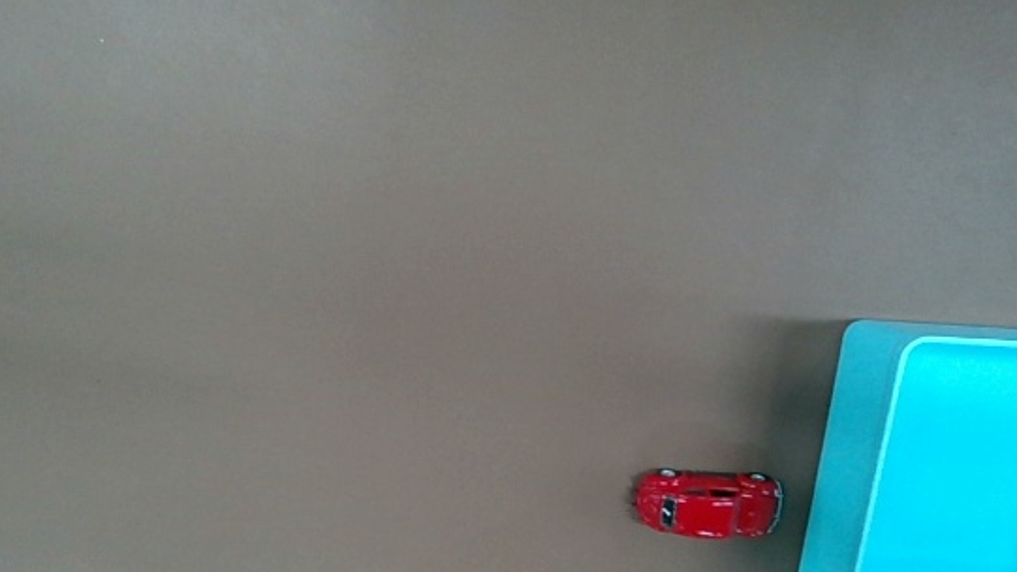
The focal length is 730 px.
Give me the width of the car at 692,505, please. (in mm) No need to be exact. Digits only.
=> 49
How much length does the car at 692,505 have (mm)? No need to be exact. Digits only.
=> 111
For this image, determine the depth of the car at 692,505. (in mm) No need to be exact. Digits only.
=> 534
